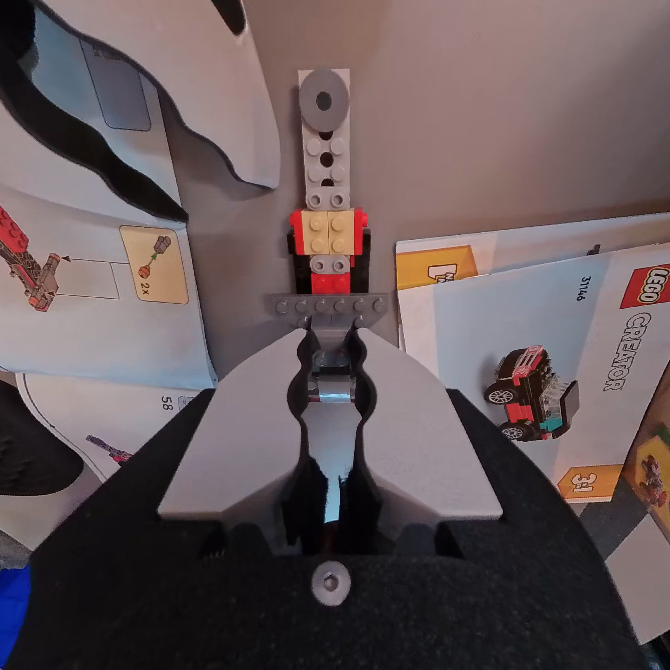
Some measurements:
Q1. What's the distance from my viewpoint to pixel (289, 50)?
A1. 113 mm

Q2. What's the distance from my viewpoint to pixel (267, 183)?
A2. 124 mm

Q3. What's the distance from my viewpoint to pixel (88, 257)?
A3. 159 mm

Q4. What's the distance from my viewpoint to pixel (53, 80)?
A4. 122 mm

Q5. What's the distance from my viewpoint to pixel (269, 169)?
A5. 119 mm

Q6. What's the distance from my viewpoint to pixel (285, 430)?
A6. 80 mm

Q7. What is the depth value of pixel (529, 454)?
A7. 215 mm

